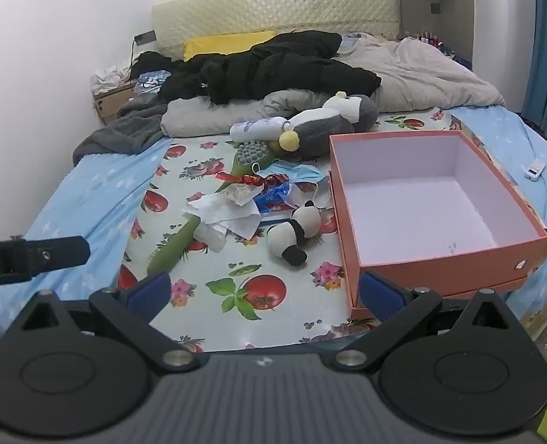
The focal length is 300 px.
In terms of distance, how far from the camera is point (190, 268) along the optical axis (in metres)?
0.515

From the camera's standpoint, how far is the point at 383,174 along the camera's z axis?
2.031 feet

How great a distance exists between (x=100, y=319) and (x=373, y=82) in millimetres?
928

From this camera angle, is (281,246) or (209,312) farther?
(281,246)

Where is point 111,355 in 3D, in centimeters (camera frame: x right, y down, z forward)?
(-3.4, 2.9, 5.2)

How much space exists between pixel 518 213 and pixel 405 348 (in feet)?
1.587

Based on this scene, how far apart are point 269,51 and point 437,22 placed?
69.79 inches

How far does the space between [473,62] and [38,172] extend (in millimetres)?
2851

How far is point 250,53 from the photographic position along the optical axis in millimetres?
923

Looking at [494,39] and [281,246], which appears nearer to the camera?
[281,246]

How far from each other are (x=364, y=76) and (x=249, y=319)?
0.745 meters

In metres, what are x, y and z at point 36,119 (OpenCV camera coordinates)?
(-1.286, -0.528, 1.142)

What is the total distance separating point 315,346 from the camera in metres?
0.380

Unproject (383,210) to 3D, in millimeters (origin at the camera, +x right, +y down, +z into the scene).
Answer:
(217, -20, 556)

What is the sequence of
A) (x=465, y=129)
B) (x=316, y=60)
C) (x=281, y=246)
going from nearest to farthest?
1. (x=281, y=246)
2. (x=465, y=129)
3. (x=316, y=60)

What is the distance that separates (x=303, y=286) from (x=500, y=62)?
7.663 feet

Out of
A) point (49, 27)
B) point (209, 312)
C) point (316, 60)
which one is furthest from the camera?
point (49, 27)

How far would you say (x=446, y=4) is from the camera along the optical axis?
150.4 centimetres

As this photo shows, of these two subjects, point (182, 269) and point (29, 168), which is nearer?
point (182, 269)

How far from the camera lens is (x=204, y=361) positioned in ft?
0.184

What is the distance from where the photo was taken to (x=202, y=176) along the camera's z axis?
0.741 metres

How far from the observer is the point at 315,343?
1.257 ft

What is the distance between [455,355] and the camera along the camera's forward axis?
0.052 m
